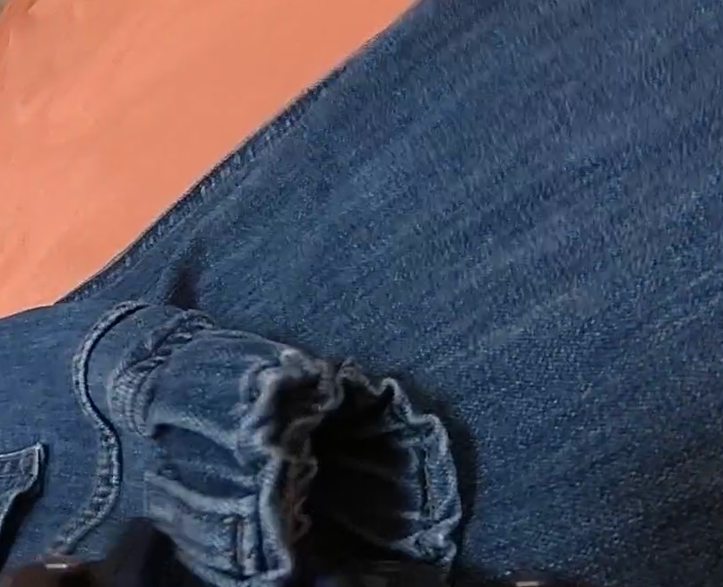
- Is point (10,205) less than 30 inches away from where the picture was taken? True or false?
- true
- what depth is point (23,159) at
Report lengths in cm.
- Somewhere near 48.0 centimeters.
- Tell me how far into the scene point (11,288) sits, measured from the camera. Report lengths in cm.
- Looks like 40.7 centimeters.
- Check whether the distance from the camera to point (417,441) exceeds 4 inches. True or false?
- true
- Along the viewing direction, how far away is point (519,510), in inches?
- The depth is 5.2 inches.
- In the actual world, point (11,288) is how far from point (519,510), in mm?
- I get 386 millimeters.
